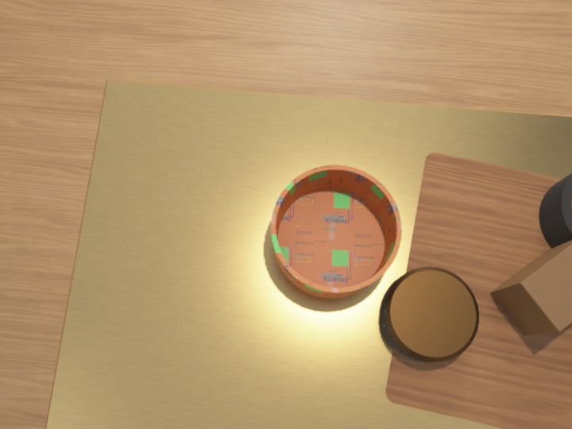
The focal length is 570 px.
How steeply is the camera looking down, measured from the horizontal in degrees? 76°.
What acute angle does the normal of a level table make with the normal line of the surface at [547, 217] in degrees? 90°.
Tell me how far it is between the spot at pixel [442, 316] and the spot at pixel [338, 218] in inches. 5.3 inches.
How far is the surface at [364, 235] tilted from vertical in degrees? 90°.
